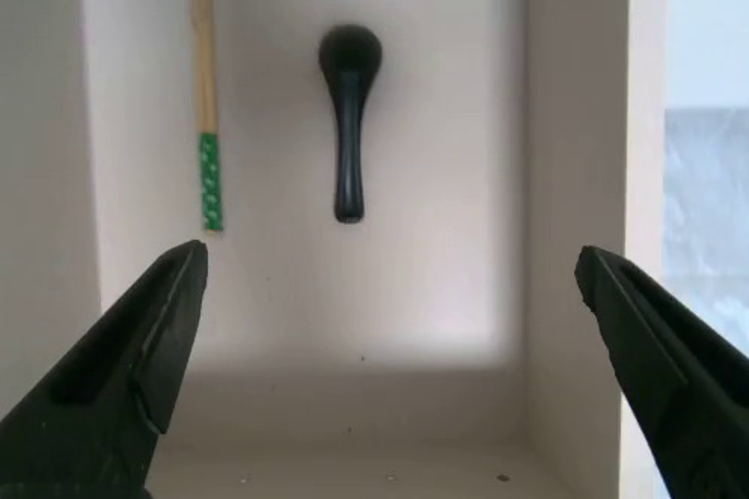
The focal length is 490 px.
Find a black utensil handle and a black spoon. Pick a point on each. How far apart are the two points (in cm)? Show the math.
Black utensil handle: pixel (350, 198), depth ≈ 35.8 cm
Black spoon: pixel (350, 52), depth ≈ 34.1 cm
Offset in the image plane ≈ 9.9 cm
Depth offset = 35.8 − 34.1 = 1.7 cm
Total distance = √(offset in the image plane² + depth offset²) = √(9.9² + 1.7²) = 10.0 cm
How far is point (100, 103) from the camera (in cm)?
35.7
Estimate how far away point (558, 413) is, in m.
0.327
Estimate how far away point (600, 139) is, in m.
0.270
